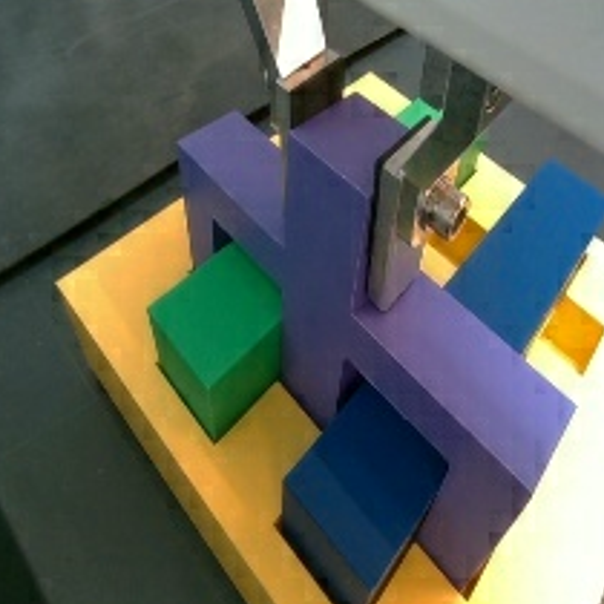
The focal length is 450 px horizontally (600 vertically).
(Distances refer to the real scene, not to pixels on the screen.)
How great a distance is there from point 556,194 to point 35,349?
285 mm

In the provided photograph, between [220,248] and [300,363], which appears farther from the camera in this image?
[220,248]

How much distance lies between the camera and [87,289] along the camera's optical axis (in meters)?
0.210

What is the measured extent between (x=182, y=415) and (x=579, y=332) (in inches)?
7.83

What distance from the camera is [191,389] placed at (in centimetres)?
16.8

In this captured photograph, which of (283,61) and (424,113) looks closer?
(283,61)

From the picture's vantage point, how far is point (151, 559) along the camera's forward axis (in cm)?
20.1

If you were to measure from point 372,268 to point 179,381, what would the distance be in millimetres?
85

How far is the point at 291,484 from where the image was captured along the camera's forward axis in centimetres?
13.8

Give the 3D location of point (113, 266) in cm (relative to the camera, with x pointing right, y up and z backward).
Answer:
(-8.9, 1.3, -21.8)

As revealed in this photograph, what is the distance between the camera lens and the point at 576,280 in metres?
0.231

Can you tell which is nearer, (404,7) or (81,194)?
(404,7)

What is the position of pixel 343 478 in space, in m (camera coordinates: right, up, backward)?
(0.013, -0.042, -0.140)

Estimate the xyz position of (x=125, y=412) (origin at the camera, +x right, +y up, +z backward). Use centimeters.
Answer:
(-8.5, -4.0, -21.9)

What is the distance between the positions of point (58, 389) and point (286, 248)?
0.160m

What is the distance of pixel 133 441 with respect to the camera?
0.755 feet

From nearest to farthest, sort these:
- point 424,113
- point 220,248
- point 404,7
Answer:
1. point 404,7
2. point 220,248
3. point 424,113

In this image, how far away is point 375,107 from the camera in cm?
14.0

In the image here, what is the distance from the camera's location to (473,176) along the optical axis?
27.1 cm

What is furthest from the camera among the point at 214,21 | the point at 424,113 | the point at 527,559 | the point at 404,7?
the point at 214,21

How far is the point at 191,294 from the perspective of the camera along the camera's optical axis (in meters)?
0.174

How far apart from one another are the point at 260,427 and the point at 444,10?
134 mm
